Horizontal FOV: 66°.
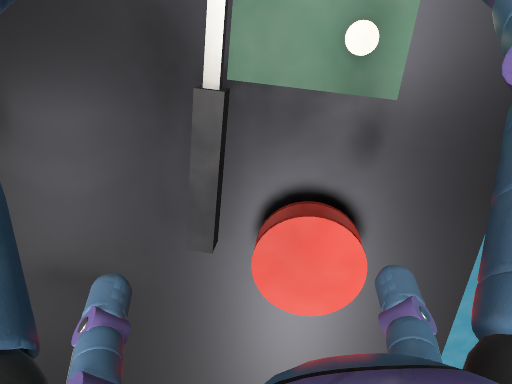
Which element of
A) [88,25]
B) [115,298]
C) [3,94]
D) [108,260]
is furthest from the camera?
[108,260]

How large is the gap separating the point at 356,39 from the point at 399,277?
155mm

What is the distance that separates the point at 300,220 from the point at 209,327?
0.157 m

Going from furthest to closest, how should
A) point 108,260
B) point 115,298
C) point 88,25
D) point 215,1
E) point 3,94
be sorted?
1. point 108,260
2. point 3,94
3. point 88,25
4. point 215,1
5. point 115,298

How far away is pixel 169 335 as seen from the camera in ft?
1.270

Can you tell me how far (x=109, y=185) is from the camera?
336mm

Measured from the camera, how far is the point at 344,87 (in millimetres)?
275

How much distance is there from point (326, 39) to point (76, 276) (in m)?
0.304

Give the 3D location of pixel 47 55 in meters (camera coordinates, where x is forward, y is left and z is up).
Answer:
(0.302, 0.159, 0.104)

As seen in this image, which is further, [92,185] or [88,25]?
[92,185]

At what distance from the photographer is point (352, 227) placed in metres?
0.319

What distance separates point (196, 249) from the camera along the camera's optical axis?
0.323m

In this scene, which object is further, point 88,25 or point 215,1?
point 88,25

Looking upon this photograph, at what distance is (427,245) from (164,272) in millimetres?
229

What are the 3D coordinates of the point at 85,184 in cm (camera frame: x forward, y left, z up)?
(33.8, 14.6, 0.6)

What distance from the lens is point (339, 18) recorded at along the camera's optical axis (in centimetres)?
26.0

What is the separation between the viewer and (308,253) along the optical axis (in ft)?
0.998

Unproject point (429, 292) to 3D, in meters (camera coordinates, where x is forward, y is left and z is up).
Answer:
(0.339, -0.149, -0.086)

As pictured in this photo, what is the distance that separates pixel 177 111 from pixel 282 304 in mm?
176

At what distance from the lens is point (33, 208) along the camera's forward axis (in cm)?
35.2

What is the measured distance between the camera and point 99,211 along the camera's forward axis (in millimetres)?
346

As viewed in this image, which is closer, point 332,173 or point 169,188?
point 332,173

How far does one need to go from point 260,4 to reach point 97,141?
168 mm
